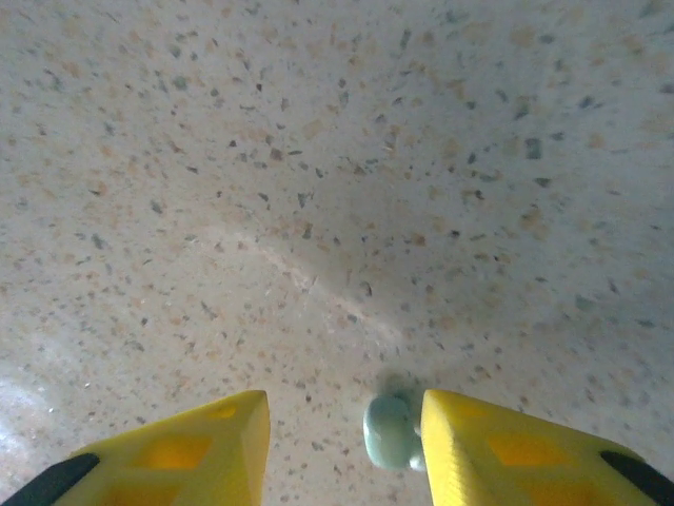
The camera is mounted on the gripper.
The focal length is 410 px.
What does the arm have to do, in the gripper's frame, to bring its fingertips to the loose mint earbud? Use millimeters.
right 14, then down 24, then forward 16
